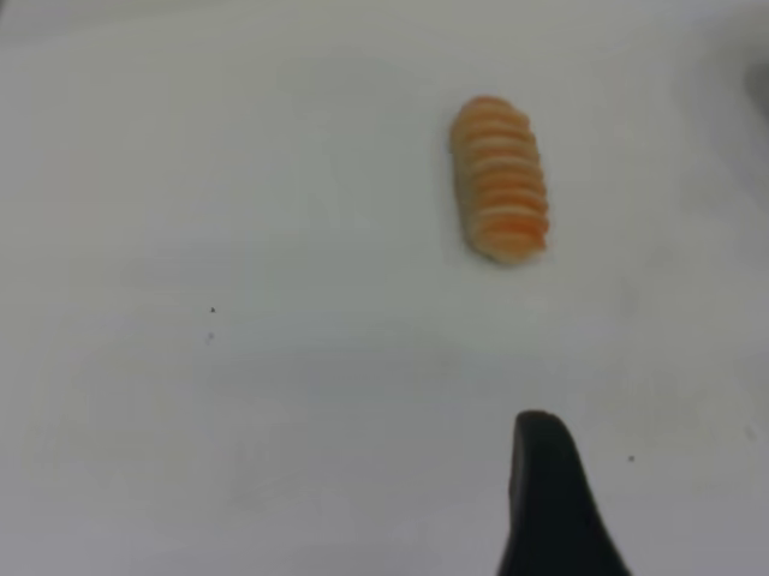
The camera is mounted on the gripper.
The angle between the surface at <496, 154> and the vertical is 85 degrees.
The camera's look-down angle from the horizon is 61 degrees.
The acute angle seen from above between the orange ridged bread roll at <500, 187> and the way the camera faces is 8 degrees.
